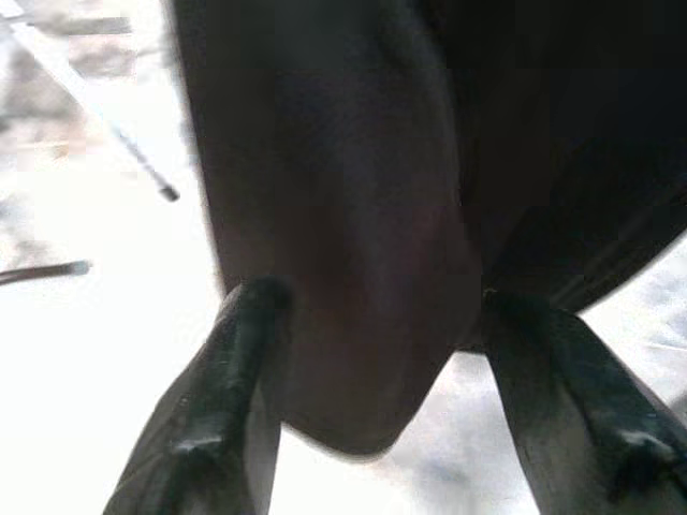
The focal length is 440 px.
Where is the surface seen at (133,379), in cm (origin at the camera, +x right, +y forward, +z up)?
(-36.4, 73.6, -20.4)

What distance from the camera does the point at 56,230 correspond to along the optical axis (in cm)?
85.5

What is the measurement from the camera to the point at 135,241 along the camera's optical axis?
0.83 m

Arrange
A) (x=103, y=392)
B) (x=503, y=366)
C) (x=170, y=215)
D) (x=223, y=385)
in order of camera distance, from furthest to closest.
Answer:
(x=170, y=215) > (x=103, y=392) > (x=503, y=366) > (x=223, y=385)

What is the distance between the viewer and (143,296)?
79.2 centimetres

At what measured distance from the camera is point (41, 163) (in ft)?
3.01

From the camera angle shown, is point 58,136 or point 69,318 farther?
point 58,136

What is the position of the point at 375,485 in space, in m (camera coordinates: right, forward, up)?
(0.039, 0.633, -0.330)

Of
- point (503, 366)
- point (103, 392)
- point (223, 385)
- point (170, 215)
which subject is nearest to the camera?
point (223, 385)

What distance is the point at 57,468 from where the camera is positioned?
0.69 meters

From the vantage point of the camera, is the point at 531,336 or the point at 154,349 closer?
the point at 531,336

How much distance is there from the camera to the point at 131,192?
87.6 cm

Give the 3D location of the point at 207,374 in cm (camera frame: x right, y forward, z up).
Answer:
(-2.0, 6.2, -1.6)

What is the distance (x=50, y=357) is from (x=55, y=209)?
30.4cm

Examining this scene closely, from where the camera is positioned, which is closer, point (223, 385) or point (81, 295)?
point (223, 385)

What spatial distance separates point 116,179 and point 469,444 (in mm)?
826

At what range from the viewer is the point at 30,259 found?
32.91 inches

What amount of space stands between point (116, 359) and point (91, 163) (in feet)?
1.41

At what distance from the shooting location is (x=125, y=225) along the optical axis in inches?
33.44

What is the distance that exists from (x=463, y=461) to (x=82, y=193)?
867 mm

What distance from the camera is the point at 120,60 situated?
102.4 centimetres

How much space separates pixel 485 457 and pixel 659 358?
325mm

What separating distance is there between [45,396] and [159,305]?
9.20 inches
